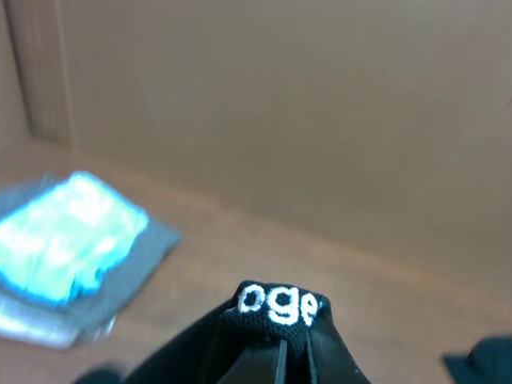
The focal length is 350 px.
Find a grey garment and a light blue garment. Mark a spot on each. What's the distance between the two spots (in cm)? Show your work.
Grey garment: at (91, 309), depth: about 52.7 cm
Light blue garment: at (51, 249), depth: about 56.0 cm
Gap across the image: about 12.2 cm
Depth gap = 56.0 - 52.7 = 3.3 cm
Total distance = sqrt(gap across the image^2 + depth gap^2) = sqrt(12.2^2 + 3.3^2) = 12.6 cm
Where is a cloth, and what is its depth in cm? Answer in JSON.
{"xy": [501, 362], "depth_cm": 87.3}
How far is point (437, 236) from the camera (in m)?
0.930
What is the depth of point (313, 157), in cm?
80.6
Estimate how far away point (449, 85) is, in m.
0.672
